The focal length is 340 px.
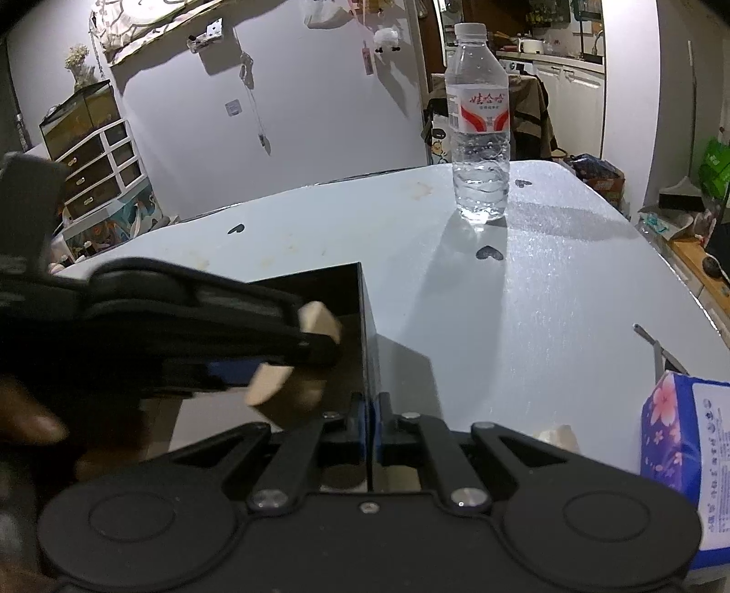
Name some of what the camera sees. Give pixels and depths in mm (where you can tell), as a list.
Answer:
- blue floral tissue pack [685,434]
- clear water bottle [479,132]
- black box [320,278]: 219 mm
- white table [525,297]: 270 mm

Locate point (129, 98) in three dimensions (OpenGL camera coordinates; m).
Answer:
(-0.950, 0.848, -0.859)

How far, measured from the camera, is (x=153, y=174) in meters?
1.111

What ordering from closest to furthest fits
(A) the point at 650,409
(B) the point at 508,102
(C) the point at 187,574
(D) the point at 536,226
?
(C) the point at 187,574 < (A) the point at 650,409 < (B) the point at 508,102 < (D) the point at 536,226

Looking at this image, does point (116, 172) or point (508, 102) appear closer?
point (508, 102)

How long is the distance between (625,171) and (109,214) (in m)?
2.262

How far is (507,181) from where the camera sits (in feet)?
1.102

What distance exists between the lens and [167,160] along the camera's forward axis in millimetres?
1084

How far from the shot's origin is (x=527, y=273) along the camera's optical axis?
291 millimetres

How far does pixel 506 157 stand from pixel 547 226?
0.298ft

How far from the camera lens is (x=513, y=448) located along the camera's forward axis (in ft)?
0.254

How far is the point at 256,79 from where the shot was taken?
3.018 ft

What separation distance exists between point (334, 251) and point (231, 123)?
3.380ft

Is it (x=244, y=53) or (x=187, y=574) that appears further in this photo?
(x=244, y=53)

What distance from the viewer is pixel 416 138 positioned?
1.112 m

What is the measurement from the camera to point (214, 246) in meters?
0.438

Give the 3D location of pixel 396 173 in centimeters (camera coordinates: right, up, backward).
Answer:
(3.8, 22.3, -50.0)

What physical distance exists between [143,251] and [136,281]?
0.525 m
